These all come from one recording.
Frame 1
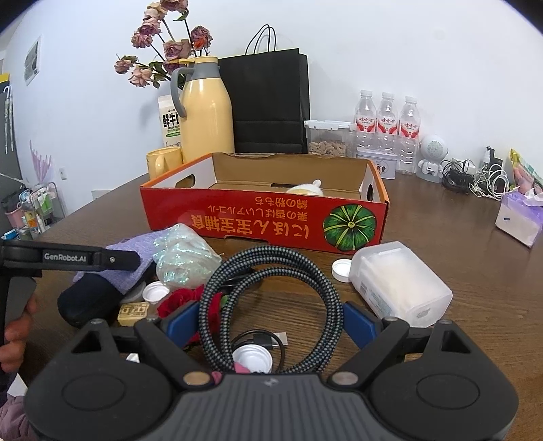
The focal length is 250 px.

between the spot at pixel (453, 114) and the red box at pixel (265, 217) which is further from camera The spot at pixel (453, 114).
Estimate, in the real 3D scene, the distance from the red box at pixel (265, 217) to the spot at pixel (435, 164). 57.3 centimeters.
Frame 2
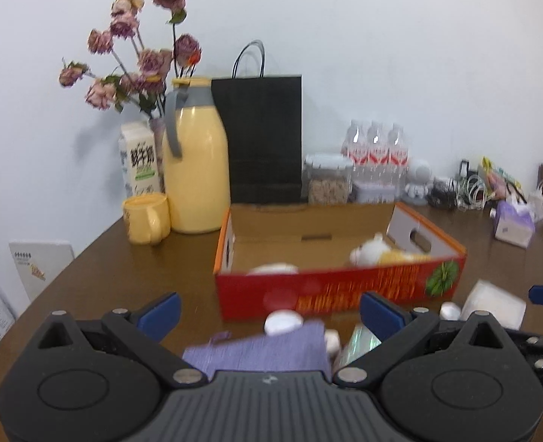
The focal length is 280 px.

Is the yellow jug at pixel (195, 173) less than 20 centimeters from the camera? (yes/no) No.
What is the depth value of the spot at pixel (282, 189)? 67.9 centimeters.
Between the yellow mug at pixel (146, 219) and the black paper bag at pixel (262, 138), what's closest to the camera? The yellow mug.
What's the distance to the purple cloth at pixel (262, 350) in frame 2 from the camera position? 23.7 centimeters.
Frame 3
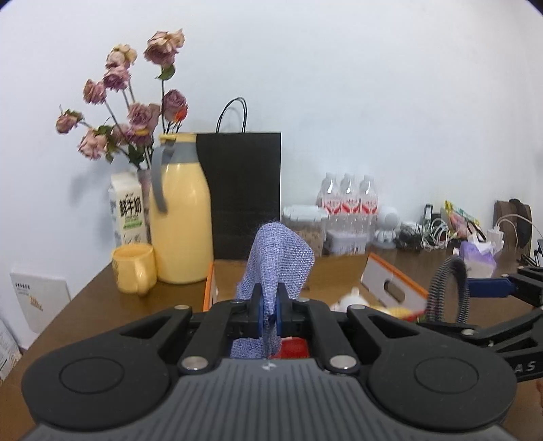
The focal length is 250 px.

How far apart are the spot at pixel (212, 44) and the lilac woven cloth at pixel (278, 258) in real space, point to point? 74.5 centimeters.
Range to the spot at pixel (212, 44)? 60.4 centimeters.
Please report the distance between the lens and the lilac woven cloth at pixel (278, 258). 15.8 centimeters.
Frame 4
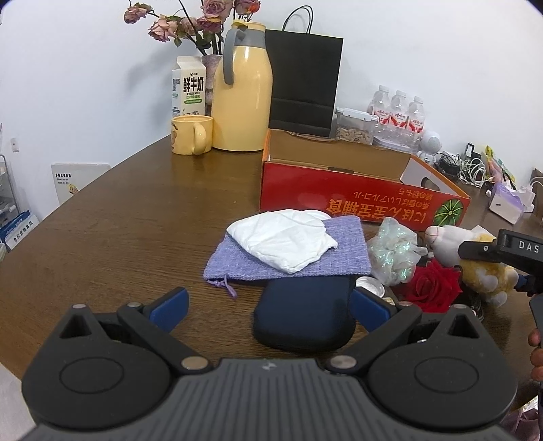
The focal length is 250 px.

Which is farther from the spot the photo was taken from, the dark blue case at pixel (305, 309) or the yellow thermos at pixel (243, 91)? The yellow thermos.
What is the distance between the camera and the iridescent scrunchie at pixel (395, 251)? 21.2 centimeters.
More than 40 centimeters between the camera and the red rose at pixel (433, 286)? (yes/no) No.
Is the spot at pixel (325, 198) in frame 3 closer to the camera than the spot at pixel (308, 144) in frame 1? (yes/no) No.
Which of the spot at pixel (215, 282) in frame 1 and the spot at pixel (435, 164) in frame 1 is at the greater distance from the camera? The spot at pixel (435, 164) in frame 1.
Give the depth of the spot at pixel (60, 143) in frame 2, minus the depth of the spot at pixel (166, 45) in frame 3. 37.8 centimeters.
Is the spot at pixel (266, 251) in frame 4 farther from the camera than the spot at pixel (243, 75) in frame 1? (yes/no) No.
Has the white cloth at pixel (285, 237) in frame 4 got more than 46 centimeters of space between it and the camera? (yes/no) No.
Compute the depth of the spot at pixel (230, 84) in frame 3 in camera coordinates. 64.7 centimeters.
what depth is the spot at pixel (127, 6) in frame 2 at 41.0 centimeters.
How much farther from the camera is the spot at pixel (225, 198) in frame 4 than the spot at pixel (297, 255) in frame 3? 18.7 centimeters.
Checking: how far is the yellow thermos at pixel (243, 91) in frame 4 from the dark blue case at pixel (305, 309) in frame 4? 48.0 centimeters.
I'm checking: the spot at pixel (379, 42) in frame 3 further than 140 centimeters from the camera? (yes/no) No.
